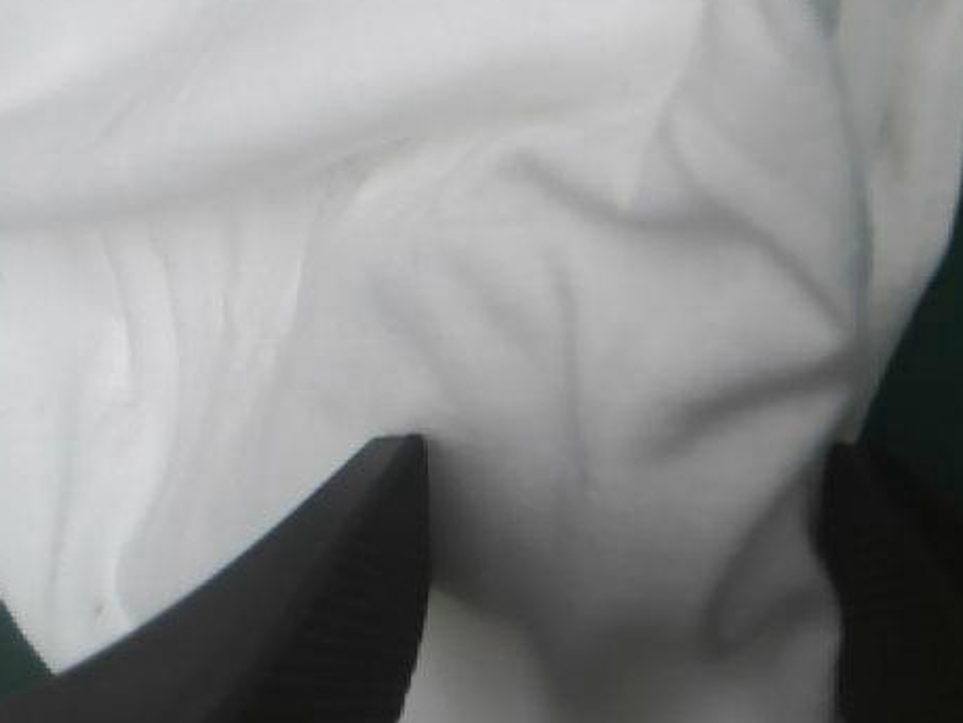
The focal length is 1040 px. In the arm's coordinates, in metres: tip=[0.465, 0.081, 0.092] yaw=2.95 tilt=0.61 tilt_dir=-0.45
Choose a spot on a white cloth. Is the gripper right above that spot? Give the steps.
White cloth: pixel (517, 121)
Spot straight below the gripper: (627, 514)
Offset right in the image ≈ -0.018 m
Offset up in the image ≈ 0.045 m
Image right, in the arm's axes = (cos(yaw), sin(yaw)) = (cos(2.95), sin(2.95)) = (-0.982, 0.190)
Image up, in the arm's axes = (-sin(yaw), cos(yaw)) = (-0.190, -0.982)
Move = offset right × image right + offset up × image up = -0.018 × (-0.982, 0.190) + 0.045 × (-0.190, -0.982) = (0.009, -0.048) m
Goal = tip + move = (0.465, 0.081) + (0.009, -0.048) = (0.474, 0.033) m
Length of the move = √(0.009² + (-0.048)²) = 0.049 m
Lined up (within 0.02 m)? 0.049 ≥ 0.02, so no
